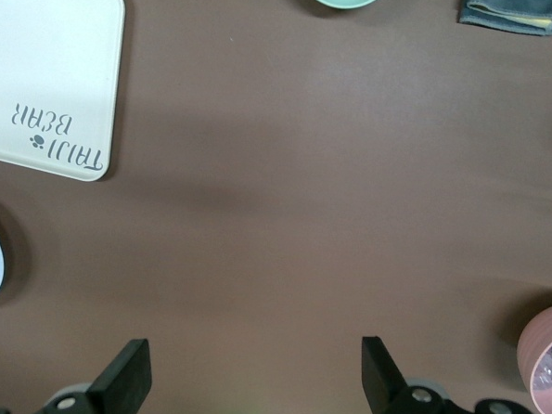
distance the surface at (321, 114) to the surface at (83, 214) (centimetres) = 38.5
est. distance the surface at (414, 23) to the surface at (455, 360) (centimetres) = 52.1
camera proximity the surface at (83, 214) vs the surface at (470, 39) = surface at (470, 39)
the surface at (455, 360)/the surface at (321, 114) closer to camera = surface at (321, 114)
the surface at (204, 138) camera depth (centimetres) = 50.4
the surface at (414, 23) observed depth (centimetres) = 45.0
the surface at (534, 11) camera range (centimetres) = 42.7
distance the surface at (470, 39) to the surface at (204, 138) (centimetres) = 37.0
